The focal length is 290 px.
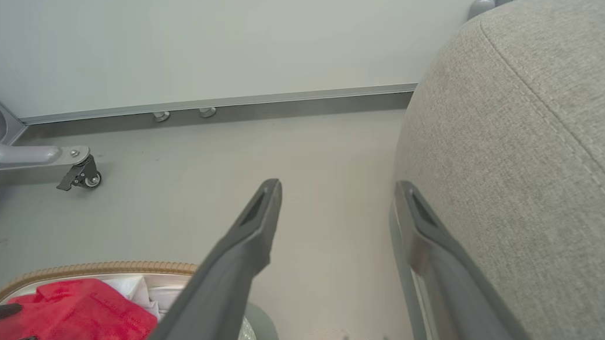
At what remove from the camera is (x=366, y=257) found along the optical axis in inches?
17.01

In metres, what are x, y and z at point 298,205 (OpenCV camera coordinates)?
(-0.006, 0.063, 0.509)

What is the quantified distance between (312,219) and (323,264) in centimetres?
8.0

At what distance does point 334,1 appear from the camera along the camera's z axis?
0.451 metres

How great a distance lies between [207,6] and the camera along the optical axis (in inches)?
18.30

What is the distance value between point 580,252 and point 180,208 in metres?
0.552

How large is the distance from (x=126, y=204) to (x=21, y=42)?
34.1 centimetres

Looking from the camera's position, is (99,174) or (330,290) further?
(99,174)

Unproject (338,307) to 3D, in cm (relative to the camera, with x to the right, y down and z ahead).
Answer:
(5.0, 19.2, 39.6)

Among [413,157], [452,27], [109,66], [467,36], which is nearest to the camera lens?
[467,36]

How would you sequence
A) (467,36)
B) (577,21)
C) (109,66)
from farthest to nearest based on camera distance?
(109,66), (467,36), (577,21)

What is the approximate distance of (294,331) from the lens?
0.386 metres

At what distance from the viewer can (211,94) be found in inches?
23.66

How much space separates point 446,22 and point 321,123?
30.7 cm

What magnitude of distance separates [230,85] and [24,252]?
47.8 centimetres

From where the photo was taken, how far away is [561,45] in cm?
15.2

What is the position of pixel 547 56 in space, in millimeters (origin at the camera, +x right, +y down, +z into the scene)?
(145, -67, 153)

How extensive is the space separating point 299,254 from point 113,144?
0.526 meters

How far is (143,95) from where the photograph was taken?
608 mm

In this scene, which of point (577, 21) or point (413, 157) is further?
point (413, 157)

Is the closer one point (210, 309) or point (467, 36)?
point (210, 309)

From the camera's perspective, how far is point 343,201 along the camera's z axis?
502mm

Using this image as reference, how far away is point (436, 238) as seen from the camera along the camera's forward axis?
77 millimetres
